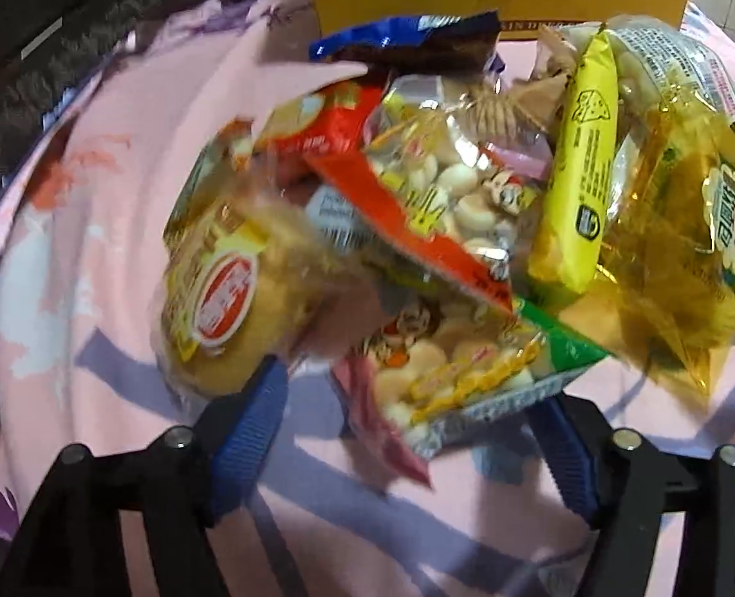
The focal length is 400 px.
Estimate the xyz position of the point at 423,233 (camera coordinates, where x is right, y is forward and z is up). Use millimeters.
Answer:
(16, 110, 18)

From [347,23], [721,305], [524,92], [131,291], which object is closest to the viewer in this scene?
[721,305]

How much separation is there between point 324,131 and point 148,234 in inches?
4.67

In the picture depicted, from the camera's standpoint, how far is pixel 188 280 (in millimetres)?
126

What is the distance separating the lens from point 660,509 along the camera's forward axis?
0.05m

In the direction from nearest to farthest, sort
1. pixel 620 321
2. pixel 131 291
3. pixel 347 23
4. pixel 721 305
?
pixel 721 305 < pixel 620 321 < pixel 131 291 < pixel 347 23

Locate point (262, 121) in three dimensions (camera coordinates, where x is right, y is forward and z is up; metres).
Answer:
(-0.072, 0.236, 0.115)

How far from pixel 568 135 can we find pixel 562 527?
0.14m

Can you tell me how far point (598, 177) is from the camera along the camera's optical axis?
0.12 m

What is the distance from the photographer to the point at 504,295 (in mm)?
107

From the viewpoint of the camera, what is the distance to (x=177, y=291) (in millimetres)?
129

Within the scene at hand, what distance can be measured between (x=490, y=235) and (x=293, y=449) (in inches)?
3.99

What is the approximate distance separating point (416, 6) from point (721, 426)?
0.30m

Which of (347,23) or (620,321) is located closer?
(620,321)

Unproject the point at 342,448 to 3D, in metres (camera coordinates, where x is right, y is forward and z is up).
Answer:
(-0.009, 0.133, -0.053)

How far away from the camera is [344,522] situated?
0.392 feet

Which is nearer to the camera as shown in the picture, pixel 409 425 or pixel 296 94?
pixel 409 425

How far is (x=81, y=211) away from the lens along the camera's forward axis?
200mm

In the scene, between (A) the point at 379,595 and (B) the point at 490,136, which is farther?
(B) the point at 490,136

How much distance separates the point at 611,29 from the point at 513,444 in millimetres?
195

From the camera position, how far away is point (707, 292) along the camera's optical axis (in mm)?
94

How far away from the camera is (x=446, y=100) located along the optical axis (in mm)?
143

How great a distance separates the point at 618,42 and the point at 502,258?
0.13 meters
